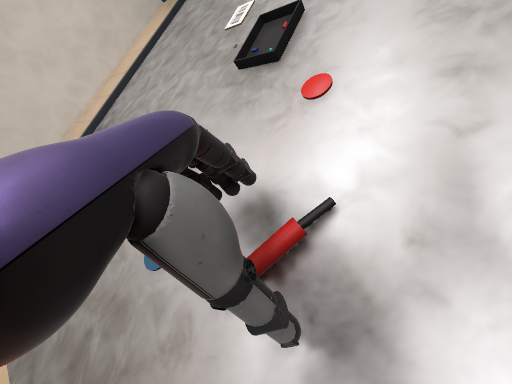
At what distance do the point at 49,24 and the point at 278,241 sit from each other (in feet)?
20.983

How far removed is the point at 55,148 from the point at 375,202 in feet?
0.926

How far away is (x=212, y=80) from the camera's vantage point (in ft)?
2.090

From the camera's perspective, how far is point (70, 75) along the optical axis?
15.491ft

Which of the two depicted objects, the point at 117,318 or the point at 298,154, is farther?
the point at 117,318

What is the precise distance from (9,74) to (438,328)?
6237mm

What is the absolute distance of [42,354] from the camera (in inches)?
18.78

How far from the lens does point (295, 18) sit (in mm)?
530

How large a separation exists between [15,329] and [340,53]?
501 millimetres

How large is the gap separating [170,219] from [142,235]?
1.6cm

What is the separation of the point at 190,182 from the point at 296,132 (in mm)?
288

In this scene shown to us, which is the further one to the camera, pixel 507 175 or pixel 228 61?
pixel 228 61

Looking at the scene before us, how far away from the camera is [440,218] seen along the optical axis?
23.5 cm

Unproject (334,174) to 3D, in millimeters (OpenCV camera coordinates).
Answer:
(104, -23, 318)

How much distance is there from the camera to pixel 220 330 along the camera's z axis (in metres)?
0.302

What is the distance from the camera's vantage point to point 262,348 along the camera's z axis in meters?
0.266

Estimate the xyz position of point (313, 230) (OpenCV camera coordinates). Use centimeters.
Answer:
(7.1, 4.8, 29.8)

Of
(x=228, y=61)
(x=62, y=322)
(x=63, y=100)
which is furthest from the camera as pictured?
(x=63, y=100)

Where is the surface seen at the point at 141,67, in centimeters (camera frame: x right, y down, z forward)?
(-51.1, -55.5, 107.0)

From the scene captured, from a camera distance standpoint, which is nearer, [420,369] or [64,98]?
[420,369]

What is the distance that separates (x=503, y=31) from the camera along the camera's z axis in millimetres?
287

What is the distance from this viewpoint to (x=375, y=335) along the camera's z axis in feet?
0.723

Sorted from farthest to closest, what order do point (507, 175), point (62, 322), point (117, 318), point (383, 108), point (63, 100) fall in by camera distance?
point (63, 100) → point (117, 318) → point (383, 108) → point (507, 175) → point (62, 322)
